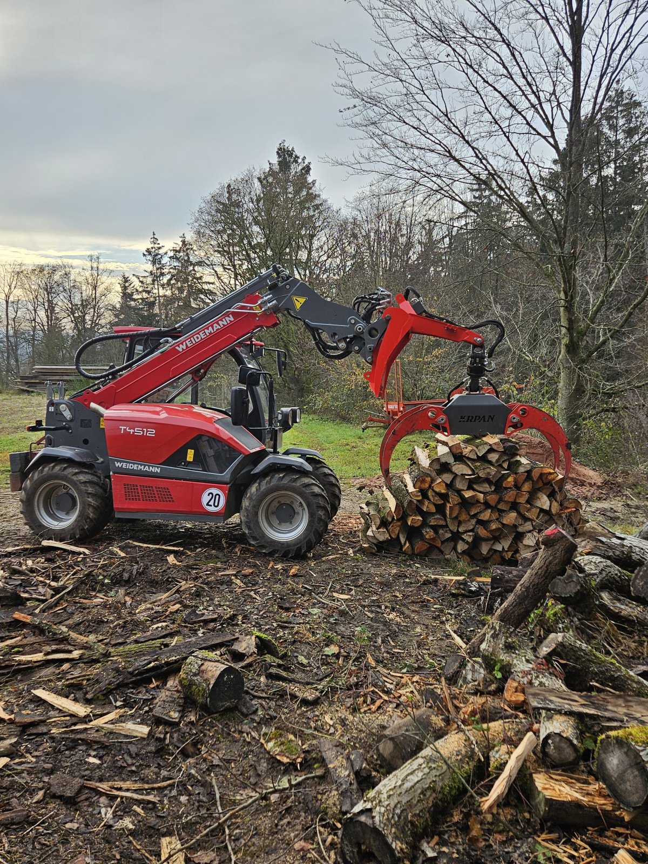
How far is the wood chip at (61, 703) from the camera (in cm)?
310.7
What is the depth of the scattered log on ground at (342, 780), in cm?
250.4
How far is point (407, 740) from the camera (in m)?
2.541
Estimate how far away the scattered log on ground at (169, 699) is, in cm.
305.9
